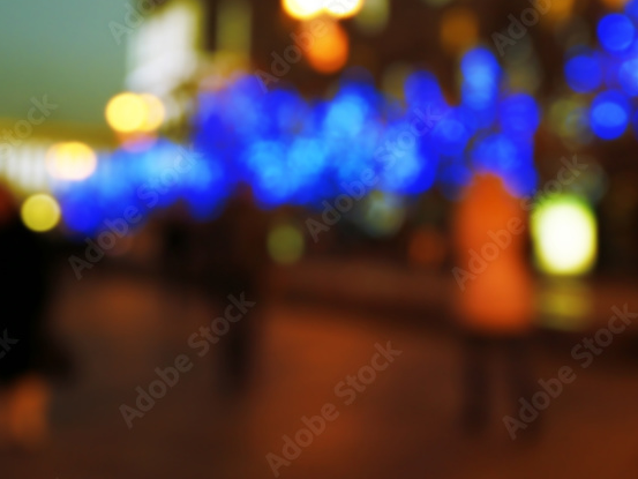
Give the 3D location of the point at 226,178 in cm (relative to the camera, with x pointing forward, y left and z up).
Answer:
(3965, 341, 226)

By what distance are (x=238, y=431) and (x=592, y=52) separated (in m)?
18.4

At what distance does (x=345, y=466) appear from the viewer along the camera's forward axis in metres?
7.33

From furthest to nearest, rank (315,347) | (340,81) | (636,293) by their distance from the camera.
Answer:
1. (340,81)
2. (636,293)
3. (315,347)

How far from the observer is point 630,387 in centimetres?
1092

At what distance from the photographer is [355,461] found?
7.51 meters

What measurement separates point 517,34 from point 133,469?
30632 millimetres

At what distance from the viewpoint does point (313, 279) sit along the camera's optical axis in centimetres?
2525

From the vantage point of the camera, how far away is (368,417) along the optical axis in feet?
30.2

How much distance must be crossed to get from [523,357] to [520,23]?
1146 inches

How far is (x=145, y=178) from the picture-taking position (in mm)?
53330

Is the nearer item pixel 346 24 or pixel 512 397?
pixel 512 397

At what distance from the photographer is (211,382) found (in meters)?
11.2

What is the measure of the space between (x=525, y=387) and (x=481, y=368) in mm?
386

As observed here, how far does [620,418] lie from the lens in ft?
30.2

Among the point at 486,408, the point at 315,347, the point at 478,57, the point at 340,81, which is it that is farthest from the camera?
the point at 340,81

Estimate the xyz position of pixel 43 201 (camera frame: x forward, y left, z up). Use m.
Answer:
(16.55, 4.29, 0.59)

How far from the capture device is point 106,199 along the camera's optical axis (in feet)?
212

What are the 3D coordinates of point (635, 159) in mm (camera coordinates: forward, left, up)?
(25302, -7233, 1837)

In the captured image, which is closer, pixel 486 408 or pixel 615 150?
pixel 486 408

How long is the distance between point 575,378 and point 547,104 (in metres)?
19.7

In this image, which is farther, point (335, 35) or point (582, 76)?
point (582, 76)

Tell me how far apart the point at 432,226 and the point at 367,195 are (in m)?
3.95
